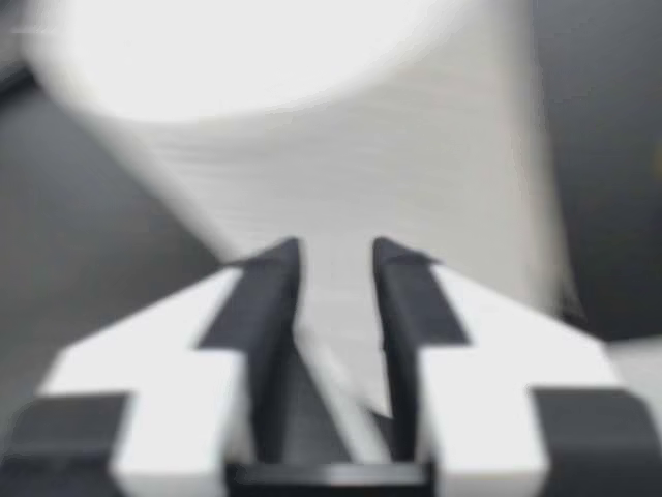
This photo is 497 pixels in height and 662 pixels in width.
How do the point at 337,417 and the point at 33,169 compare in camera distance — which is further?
the point at 33,169

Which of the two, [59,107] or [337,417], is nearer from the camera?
[337,417]

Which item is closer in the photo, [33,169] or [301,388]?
[301,388]

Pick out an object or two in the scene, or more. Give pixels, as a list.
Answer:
- roll (341, 135)

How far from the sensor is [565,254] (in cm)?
41.0

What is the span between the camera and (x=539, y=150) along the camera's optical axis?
45.3 cm

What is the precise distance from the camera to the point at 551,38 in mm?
501

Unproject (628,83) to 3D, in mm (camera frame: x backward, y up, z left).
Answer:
(-460, 122, -210)

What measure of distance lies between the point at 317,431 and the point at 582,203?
0.727 feet

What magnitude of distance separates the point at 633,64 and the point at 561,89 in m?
0.052

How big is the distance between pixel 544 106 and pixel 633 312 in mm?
169

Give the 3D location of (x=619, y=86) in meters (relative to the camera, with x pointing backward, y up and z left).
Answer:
(-0.461, 0.120, -0.204)

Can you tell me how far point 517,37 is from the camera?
0.510 m

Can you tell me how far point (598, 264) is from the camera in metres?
0.400

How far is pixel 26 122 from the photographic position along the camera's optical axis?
62.7 centimetres

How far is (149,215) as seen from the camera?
525 mm

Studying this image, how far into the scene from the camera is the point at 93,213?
54.5 cm

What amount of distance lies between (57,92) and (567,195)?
48.5 cm
